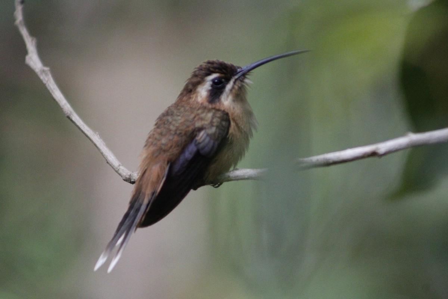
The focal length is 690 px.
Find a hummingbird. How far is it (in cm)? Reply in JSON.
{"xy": [189, 145], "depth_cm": 27.4}
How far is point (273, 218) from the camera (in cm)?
12.7
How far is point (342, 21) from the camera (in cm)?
13.2
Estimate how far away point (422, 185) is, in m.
0.13
